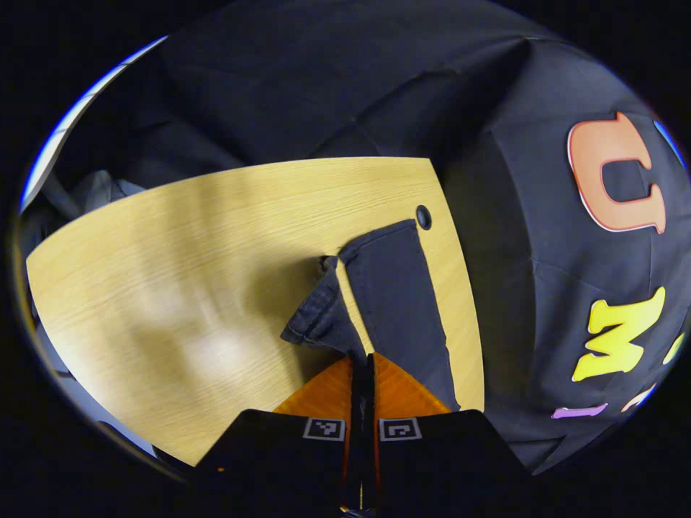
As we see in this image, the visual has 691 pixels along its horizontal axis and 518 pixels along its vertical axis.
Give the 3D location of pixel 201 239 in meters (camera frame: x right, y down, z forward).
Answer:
(-0.133, -0.020, 0.181)

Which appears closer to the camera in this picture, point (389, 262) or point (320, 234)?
point (320, 234)

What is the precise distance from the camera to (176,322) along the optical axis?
0.503 feet

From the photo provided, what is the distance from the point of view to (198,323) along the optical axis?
167 mm

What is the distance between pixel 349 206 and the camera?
303 millimetres

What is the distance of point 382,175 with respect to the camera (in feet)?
1.192

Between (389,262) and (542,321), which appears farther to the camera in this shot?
(542,321)

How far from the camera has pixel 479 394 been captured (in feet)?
1.919

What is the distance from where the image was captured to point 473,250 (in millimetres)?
504

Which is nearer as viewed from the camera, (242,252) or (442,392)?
(242,252)

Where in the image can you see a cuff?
[319, 320]

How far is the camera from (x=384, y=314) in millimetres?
311

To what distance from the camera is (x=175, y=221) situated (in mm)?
166

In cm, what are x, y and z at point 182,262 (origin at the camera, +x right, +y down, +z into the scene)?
(-14.6, 0.3, 16.7)

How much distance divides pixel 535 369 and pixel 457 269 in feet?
1.544

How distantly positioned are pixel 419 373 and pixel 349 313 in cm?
20.9

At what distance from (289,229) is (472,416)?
23.8cm

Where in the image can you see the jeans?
[395, 302]

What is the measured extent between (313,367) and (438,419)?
0.202 metres
